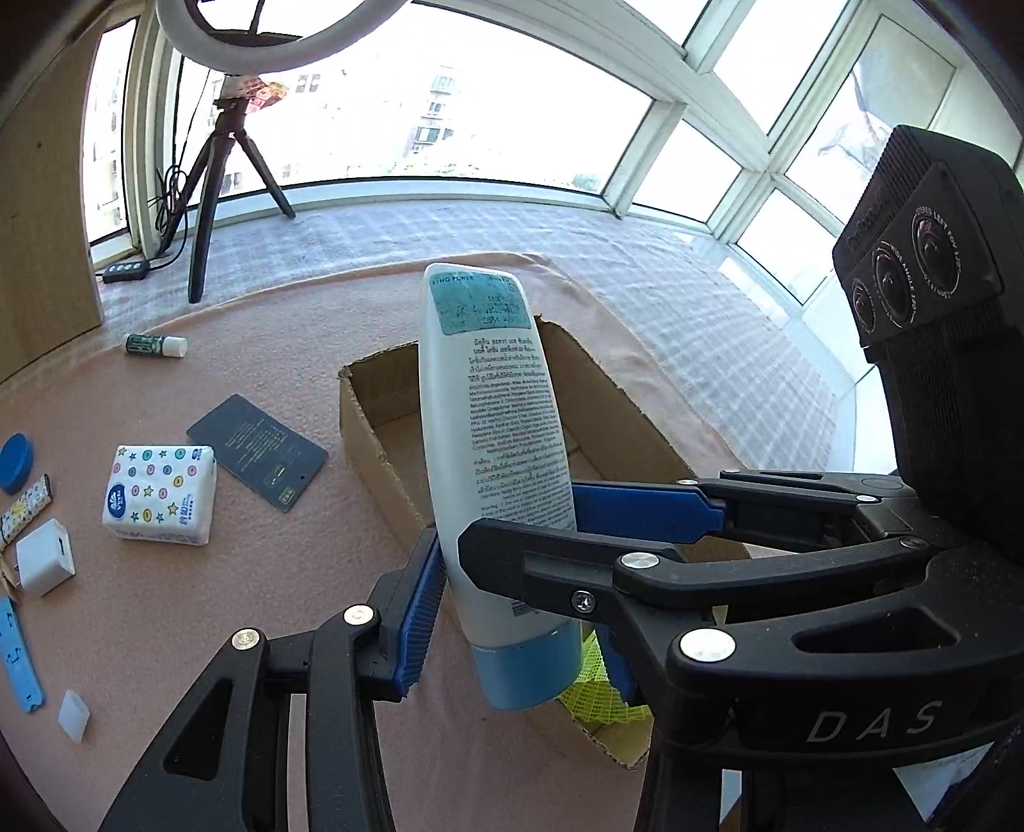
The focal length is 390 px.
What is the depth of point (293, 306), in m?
0.297
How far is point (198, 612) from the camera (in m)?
0.149
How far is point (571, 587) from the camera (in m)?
0.072
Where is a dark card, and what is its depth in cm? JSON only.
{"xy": [256, 451], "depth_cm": 21.7}
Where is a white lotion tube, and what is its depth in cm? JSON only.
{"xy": [493, 448], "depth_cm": 10.3}
